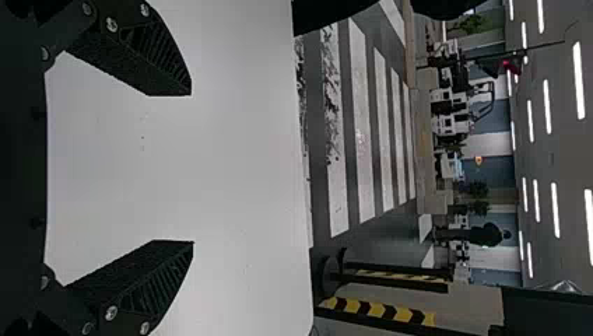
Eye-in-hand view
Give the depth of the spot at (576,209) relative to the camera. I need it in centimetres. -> The spot at (576,209) has a depth from the camera of 553.8 centimetres.
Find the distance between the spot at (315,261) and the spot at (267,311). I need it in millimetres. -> The distance separating the spot at (315,261) and the spot at (267,311) is roughly 1838 millimetres.
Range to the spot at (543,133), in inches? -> From the viewpoint of this photo, the spot at (543,133) is 301.0 inches away.
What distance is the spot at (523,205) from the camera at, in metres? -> Relative to the camera, the spot at (523,205) sits at a depth of 11.310 metres.
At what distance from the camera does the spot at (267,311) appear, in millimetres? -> The spot at (267,311) has a depth from the camera of 555 millimetres.
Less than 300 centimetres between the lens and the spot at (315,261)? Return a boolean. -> True
